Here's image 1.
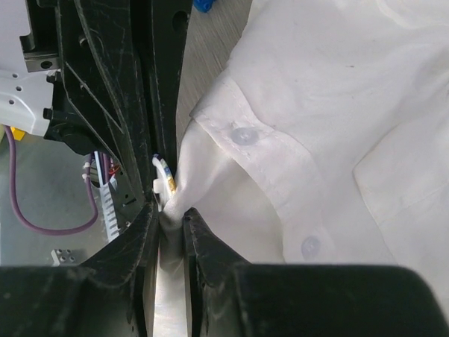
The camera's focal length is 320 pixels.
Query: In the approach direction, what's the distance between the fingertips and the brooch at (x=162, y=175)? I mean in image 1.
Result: 0.8 cm
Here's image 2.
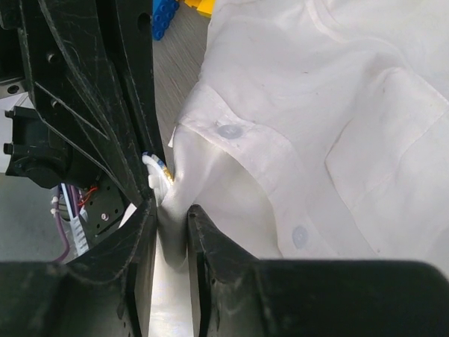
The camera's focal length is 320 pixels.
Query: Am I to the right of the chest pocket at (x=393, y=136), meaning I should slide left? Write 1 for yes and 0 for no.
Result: 0
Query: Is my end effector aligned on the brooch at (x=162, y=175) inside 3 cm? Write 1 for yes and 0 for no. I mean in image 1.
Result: 1
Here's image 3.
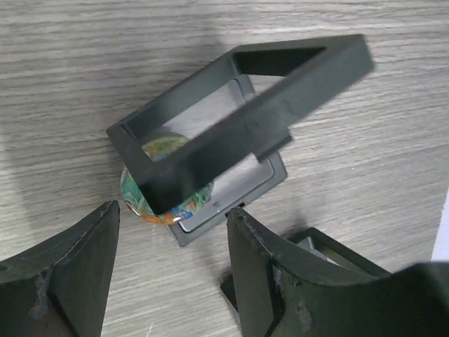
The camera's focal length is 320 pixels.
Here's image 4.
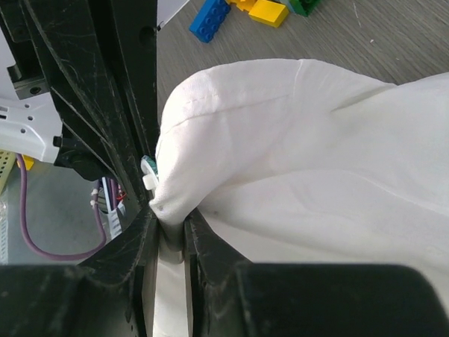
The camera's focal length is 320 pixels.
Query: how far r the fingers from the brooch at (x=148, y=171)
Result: 2.1 cm
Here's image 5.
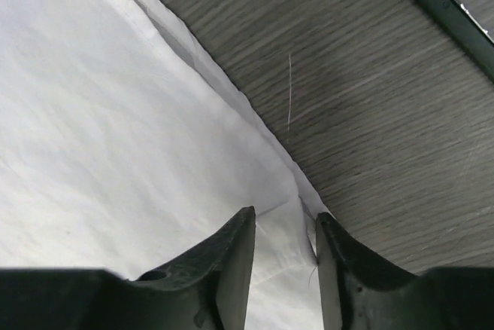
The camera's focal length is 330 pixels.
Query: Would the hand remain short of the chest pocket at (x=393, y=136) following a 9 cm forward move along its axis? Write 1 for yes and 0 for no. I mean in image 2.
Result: 1
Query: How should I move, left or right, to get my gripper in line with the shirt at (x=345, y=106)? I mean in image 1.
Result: right
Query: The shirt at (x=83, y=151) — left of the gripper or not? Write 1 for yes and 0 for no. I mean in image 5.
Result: 1
